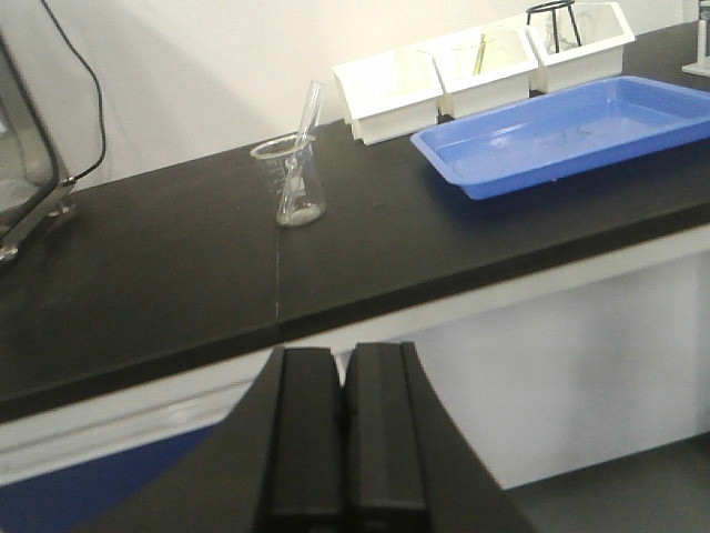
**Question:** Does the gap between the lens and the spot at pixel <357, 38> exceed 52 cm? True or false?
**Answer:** true

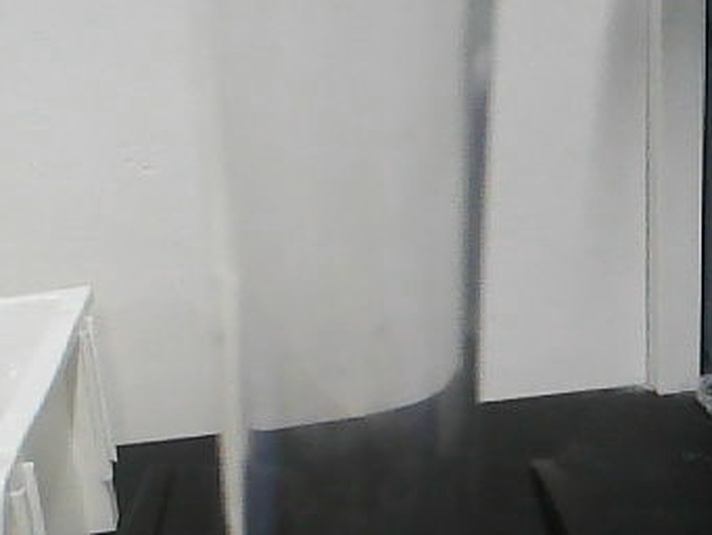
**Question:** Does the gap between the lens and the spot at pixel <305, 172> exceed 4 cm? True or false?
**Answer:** true

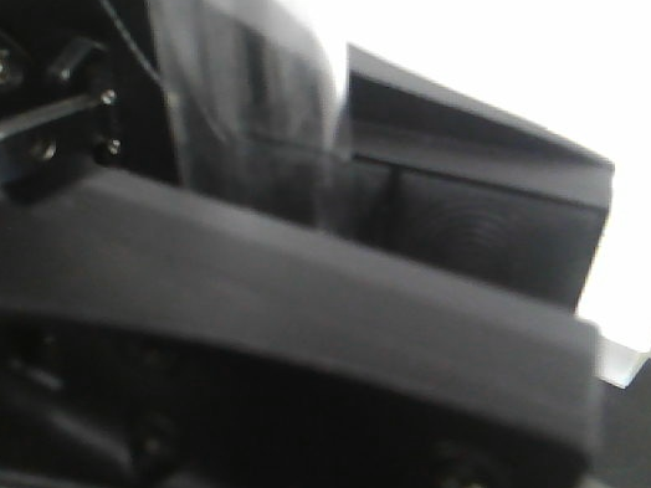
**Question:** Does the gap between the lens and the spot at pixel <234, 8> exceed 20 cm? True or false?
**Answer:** false

